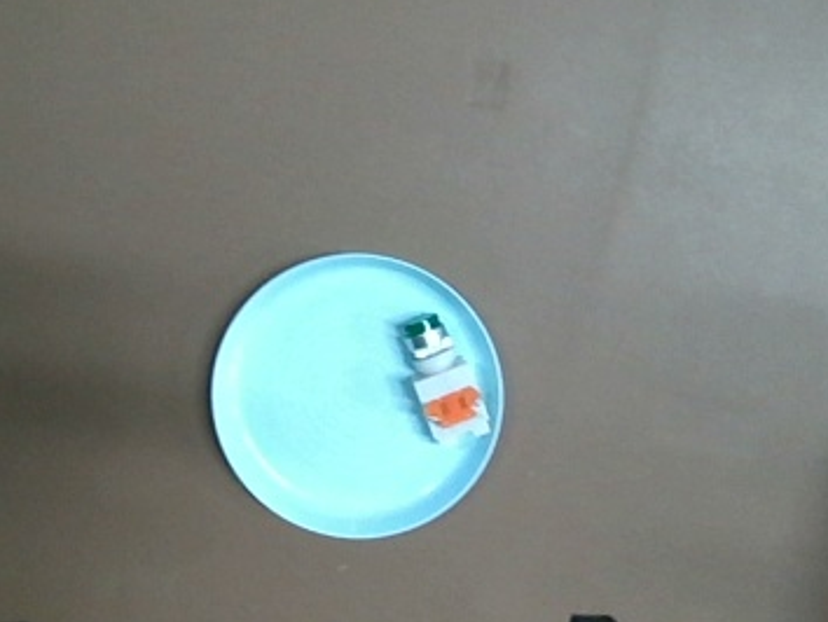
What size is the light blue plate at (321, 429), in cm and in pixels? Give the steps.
Actual size ≈ 18.5 cm
Opposite edges: (211, 395), (501, 395)
Size in pixels = 501 − 211 = 290 px
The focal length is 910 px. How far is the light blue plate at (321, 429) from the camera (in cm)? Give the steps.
Depth = focal length × actual size / size in pixels = 910 × 18.5 / 290 = 58.1 cm
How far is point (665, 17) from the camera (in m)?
0.557
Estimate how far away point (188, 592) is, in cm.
61.0
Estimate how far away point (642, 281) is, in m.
0.576
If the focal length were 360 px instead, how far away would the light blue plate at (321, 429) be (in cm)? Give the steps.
Depth = focal length × actual size / size in pixels = 360 × 18.5 / 290 = 23.0 cm
